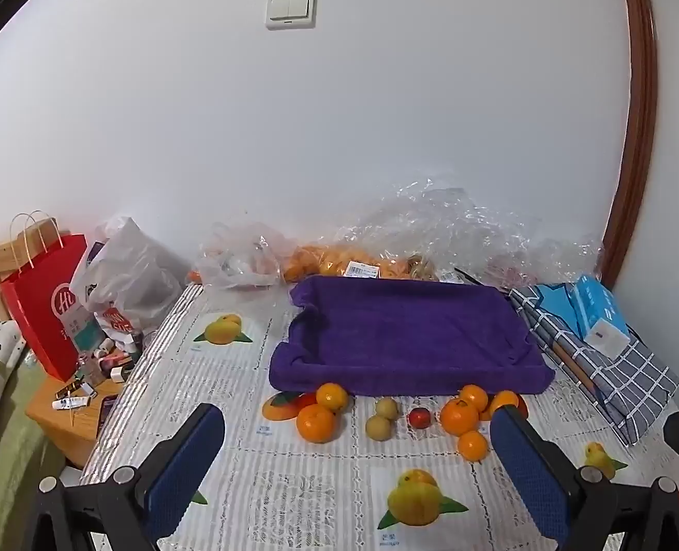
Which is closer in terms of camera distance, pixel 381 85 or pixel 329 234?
pixel 381 85

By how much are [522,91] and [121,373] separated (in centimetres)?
101.4

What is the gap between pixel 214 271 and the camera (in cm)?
40.6

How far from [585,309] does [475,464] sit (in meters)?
0.363

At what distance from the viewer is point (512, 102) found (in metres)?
0.508

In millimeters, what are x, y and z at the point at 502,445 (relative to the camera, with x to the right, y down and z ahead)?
(56, 57, 87)

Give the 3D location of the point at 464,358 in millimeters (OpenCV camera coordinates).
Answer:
(173, 112, 406)

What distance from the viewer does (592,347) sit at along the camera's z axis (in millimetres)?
396

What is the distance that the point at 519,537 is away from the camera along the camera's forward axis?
0.599 ft

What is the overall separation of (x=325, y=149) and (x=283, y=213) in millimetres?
154

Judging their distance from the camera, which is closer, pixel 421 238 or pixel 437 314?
pixel 437 314

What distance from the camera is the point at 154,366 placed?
1.225 ft

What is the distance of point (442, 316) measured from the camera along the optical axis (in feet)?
1.607

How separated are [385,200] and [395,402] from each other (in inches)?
15.95

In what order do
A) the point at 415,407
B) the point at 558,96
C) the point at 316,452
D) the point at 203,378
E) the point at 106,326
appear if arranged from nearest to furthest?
the point at 316,452, the point at 415,407, the point at 203,378, the point at 558,96, the point at 106,326

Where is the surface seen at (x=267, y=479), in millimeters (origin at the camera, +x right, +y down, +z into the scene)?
(-72, 191, 252)

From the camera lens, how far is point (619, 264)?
1.918 ft

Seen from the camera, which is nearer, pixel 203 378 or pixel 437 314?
pixel 203 378

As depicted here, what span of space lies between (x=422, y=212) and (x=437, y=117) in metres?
0.196

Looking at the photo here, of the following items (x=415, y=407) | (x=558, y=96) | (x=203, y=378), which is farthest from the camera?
(x=558, y=96)

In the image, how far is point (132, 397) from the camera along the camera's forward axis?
1.053 feet

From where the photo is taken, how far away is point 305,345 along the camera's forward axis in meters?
0.386
